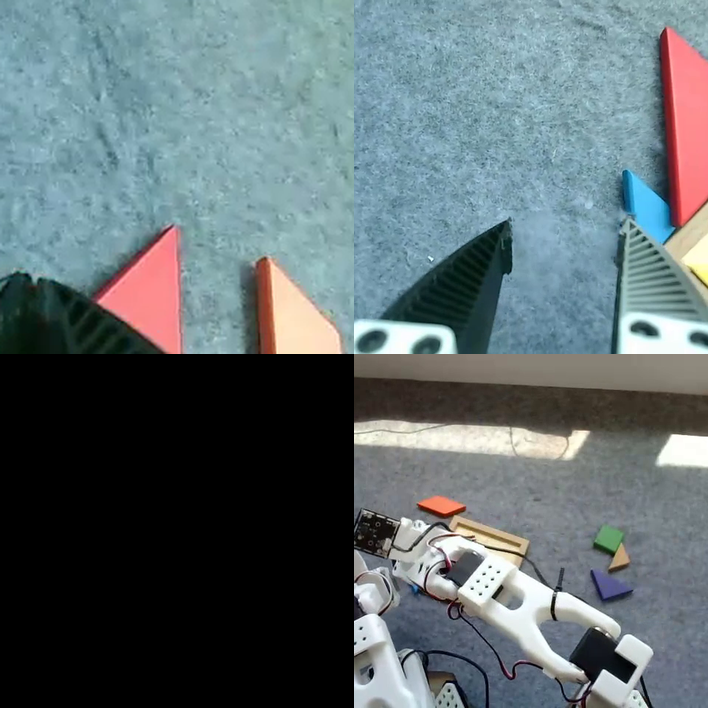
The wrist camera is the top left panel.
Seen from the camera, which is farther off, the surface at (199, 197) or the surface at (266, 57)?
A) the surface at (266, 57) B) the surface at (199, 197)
A)

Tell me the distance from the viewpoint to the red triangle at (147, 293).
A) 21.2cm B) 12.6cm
A)

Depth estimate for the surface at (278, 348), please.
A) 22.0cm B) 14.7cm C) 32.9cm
A)

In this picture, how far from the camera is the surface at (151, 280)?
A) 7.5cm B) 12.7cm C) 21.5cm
C)

